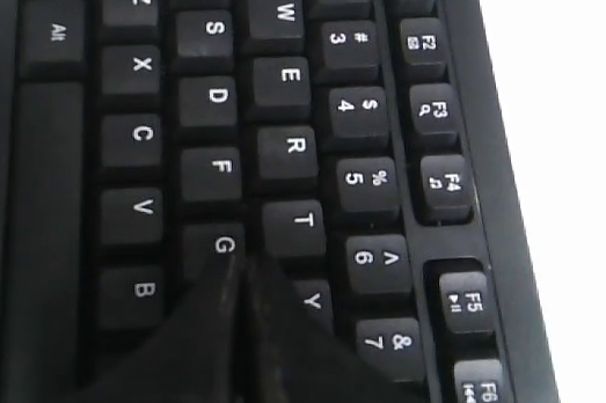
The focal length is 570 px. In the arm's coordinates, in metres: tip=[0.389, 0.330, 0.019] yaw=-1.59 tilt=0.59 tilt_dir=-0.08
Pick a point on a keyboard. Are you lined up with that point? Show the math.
Keyboard: at (184, 87)
Going straight down, the gripper lands at: (238, 323)
Offset right in the image ≈ -0.014 m
Offset up in the image ≈ 0.057 m
Image right, in the arm's axes = (cos(yaw), sin(yaw)) = (cos(-1.59), sin(-1.59)) = (-0.019, -1.000)
Image up, in the arm's axes = (-sin(yaw), cos(yaw)) = (1.000, -0.019)
Move = offset right * image right + offset up * image up = -0.014 * (-0.019, -1.000) + 0.057 * (1.000, -0.019) = (0.057, 0.013) m
Goal = tip + move = (0.389, 0.330) + (0.057, 0.013) = (0.446, 0.343) m
Length of the move = sqrt(0.057^2 + 0.013^2) = 0.058 m
Lined up (within 0.02 m)? 0.058 >= 0.02, so no
